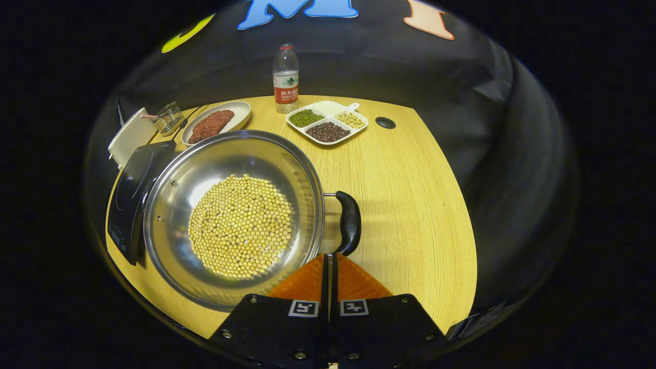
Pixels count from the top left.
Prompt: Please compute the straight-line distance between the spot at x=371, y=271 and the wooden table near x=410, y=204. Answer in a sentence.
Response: It's about 134 mm.

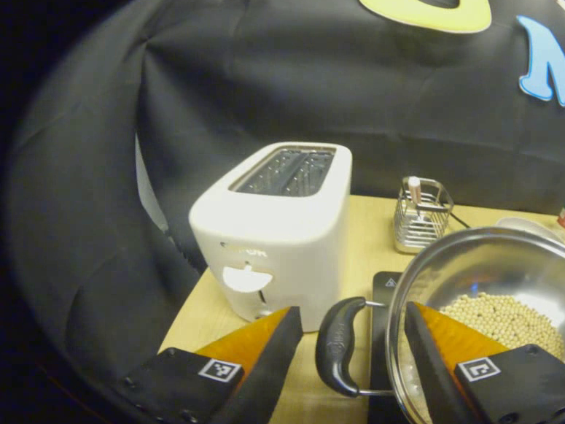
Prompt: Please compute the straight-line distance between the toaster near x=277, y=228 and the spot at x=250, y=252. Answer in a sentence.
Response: It's about 35 mm.

